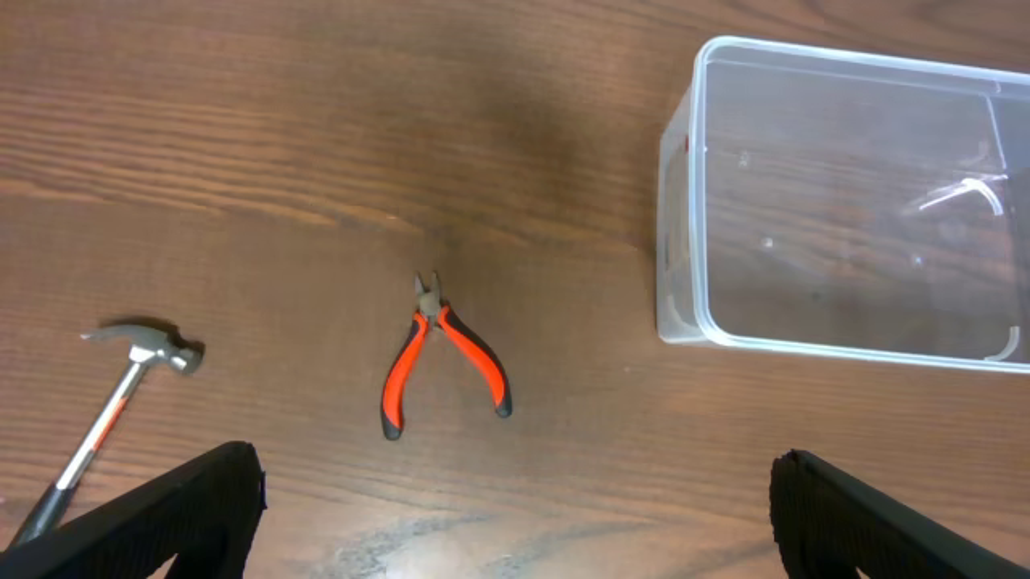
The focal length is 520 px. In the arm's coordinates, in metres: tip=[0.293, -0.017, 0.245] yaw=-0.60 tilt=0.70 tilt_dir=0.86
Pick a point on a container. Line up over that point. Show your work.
Container: at (845, 168)
Where the gripper would land: (476, 433)
Gap right in the image ≈ 0.284 m
Gap up in the image ≈ 0.204 m
Image right, in the arm's axes = (cos(yaw), sin(yaw)) = (cos(-0.60), sin(-0.60)) = (0.825, -0.565)
Image up, in the arm's axes = (-sin(yaw), cos(yaw)) = (0.565, 0.825)
Move = gap right * image right + gap up * image up = 0.284 * (0.825, -0.565) + 0.204 * (0.565, 0.825) = (0.350, 0.008) m
Goal = tip + move = (0.293, -0.017) + (0.350, 0.008) = (0.643, -0.009) m
Distance to move = sqrt(0.350^2 + 0.008^2) = 0.350 m
Lined up already (within 0.02 m)? 0.350 >= 0.02, so no
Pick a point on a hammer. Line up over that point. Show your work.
Hammer: at (155, 348)
Where the gripper would land: (476, 433)
Gap right in the image ≈ -0.200 m
Gap up in the image ≈ 0.048 m
Image right, in the arm's axes = (cos(yaw), sin(yaw)) = (cos(-0.60), sin(-0.60)) = (0.825, -0.565)
Image up, in the arm's axes = (-sin(yaw), cos(yaw)) = (0.565, 0.825)
Move = gap right * image right + gap up * image up = -0.200 * (0.825, -0.565) + 0.048 * (0.565, 0.825) = (-0.138, 0.153) m
Goal = tip + move = (0.293, -0.017) + (-0.138, 0.153) = (0.155, 0.136) m
Distance to move = sqrt((-0.138)^2 + 0.153^2) = 0.206 m
Lined up already (within 0.02 m)? 0.206 >= 0.02, so no
